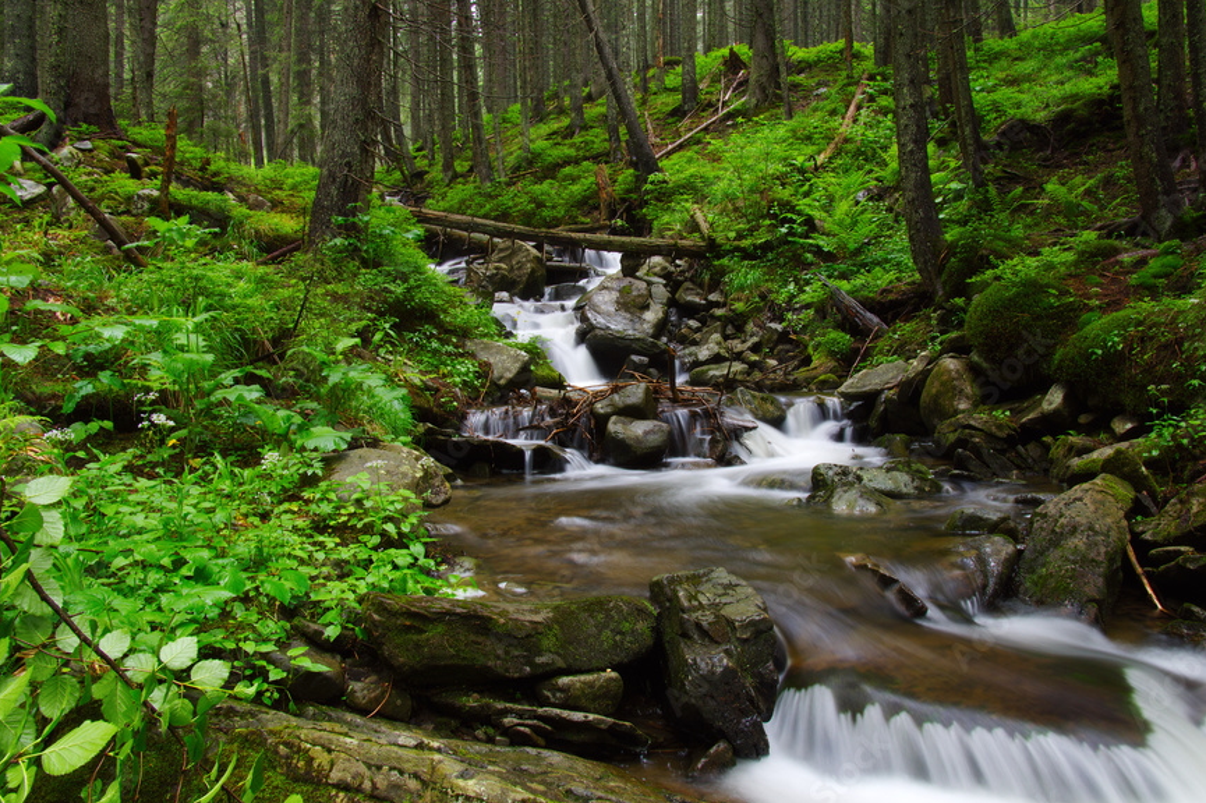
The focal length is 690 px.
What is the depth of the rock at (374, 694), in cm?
300.2
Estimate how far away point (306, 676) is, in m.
2.807
